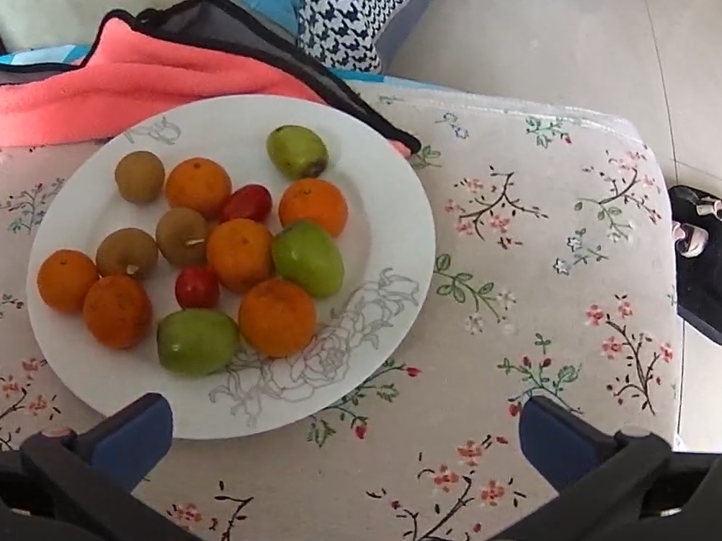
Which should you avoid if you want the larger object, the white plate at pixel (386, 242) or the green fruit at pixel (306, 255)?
the green fruit

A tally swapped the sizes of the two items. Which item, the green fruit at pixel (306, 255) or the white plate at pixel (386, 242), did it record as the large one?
the green fruit

